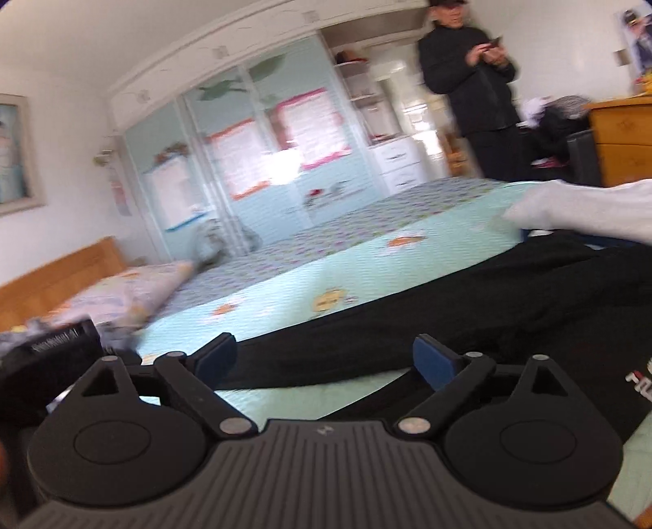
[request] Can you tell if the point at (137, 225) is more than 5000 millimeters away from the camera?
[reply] Nope.
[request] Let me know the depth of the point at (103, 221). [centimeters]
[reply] The depth is 189.4 centimeters.
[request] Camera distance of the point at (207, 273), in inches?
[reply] Maybe 68.6 inches.
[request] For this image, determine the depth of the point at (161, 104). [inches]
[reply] Roughly 87.2 inches from the viewpoint.
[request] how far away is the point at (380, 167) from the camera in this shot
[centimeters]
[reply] The point at (380, 167) sits about 247.3 centimeters away.
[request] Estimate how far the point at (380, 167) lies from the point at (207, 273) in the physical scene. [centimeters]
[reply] Around 164.8 centimeters.
